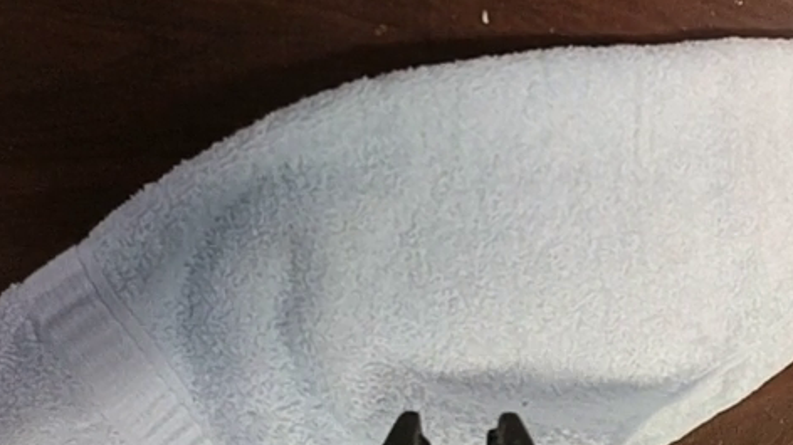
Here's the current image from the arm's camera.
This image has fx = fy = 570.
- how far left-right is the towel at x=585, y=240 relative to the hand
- Roughly 4.6 cm to the right.
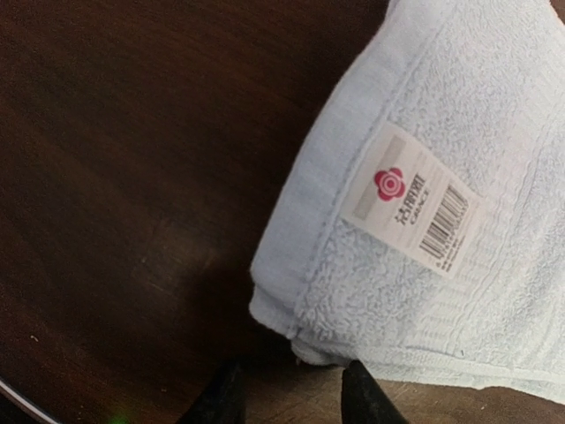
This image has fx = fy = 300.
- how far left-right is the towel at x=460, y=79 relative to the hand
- Roughly 5.5 cm to the right.
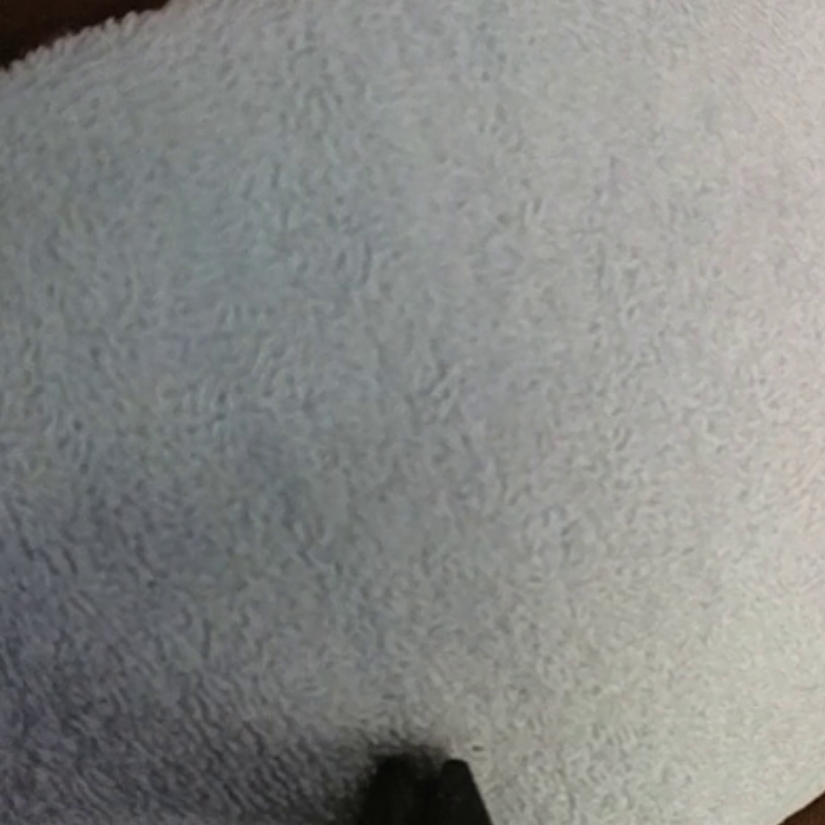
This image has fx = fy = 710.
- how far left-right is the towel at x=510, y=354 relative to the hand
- Roughly 1.0 cm to the right.
